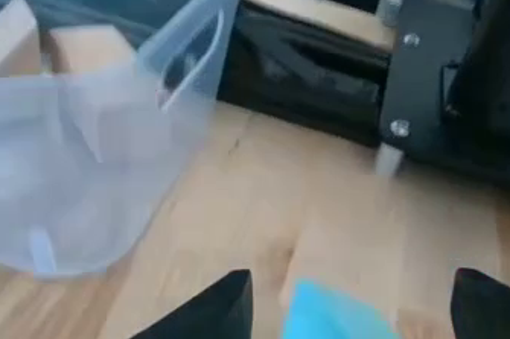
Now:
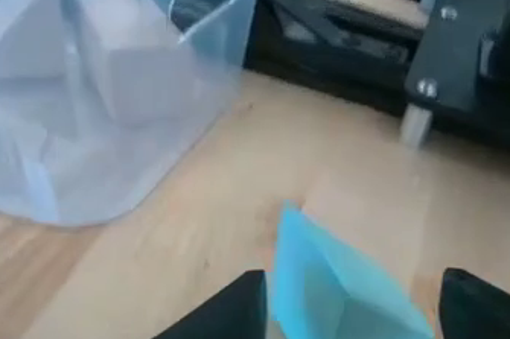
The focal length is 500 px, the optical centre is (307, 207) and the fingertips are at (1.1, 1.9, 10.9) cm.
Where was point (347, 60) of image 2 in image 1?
[322, 97]
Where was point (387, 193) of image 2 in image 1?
[367, 230]
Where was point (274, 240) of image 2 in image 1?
[278, 290]
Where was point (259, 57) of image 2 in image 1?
[231, 88]
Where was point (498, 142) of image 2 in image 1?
[461, 172]
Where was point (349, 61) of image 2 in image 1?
[324, 98]
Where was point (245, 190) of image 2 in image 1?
[238, 230]
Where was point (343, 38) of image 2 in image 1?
[318, 77]
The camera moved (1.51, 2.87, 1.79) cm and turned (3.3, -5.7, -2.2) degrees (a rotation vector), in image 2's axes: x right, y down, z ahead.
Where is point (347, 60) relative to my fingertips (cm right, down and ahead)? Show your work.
Same point in image 1: (322, 97)
Lens distortion: small
Corrected for the turn = (322, 97) rotated by (-3.3, 5.7, 2.2) degrees = (375, 128)
Parallax in y = 128 - 60 = 68 px
Pixels from centre = 128 - 207 = -79 px
Depth = (focal length · move down - pixels from centre · move ahead) / parallax = (500 · 2.87 - (-79) · 1.79) / 68 = (1435 - (-141.41)) / 68 = 1576.41 / 68 = 23.2 cm
Right of the camera = (x - centre x) · depth / focal length = (347 - 307) · 23.2 / 500 = 1.9 cm
Down from the camera = (y - centre y) · depth / focal length = (60 - 207) · 23.2 / 500 = -6.8 cm
Offset = (right, down, depth) - fingertips = (1.9, -6.8, 23.2) - (1.1, 1.9, 10.9) = (0.8, -8.7, 12.3) cm
Between the fingers? no
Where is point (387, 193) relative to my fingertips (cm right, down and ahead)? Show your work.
Same point in image 1: (367, 230)
Lens distortion: small
Corrected for the turn = (367, 230) rotated by (-3.3, 5.7, 2.2) degrees = (417, 263)
Parallax in y = 263 - 193 = 70 px
Pixels from centre = 263 - 207 = 56 px
Depth = (focal length · move down - pixels from centre · move ahead) / parallax = (500 · 2.87 - 56 · 1.79) / 70 = (1435 - 100.24) / 70 = 1334.76 / 70 = 19.1 cm
Right of the camera = (x - centre x) · depth / focal length = (387 - 307) · 19.1 / 500 = 3.1 cm
Down from the camera = (y - centre y) · depth / focal length = (193 - 207) · 19.1 / 500 = -0.5 cm
Offset = (right, down, depth) - fingertips = (3.1, -0.5, 19.1) - (1.1, 1.9, 10.9) = (2.0, -2.4, 8.2) cm
Between the fingers? no
